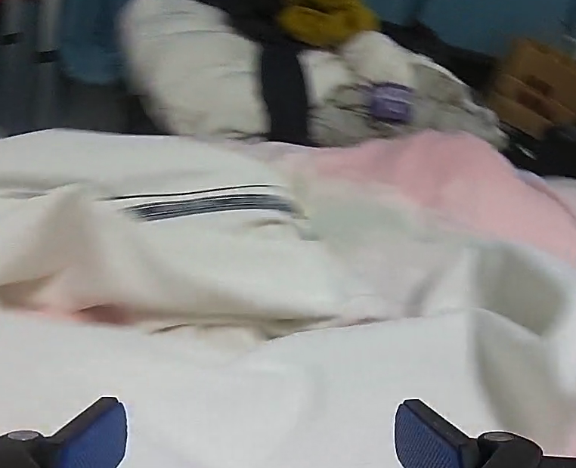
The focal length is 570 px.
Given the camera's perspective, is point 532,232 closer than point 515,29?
Yes

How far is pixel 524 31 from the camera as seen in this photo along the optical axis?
1.832 m

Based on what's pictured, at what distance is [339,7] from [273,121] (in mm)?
373

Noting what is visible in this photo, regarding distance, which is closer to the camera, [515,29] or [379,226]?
[379,226]

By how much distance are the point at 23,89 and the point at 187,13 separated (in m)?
0.505

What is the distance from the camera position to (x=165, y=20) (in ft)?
4.022

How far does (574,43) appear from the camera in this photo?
6.163 ft

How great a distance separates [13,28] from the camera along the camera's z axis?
4.196 feet

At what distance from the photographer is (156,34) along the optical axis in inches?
46.70

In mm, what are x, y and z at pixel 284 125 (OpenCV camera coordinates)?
(-6, -220, 1138)

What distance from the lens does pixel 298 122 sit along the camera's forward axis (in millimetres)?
1150

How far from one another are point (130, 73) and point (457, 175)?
2.564 feet

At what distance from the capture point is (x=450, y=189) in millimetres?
702

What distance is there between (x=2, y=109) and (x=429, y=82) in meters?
1.114

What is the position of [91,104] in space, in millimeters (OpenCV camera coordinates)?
(-520, -350, 1425)

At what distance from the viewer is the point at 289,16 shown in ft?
4.127

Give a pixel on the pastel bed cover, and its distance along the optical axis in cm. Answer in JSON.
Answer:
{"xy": [521, 201], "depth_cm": 70.5}
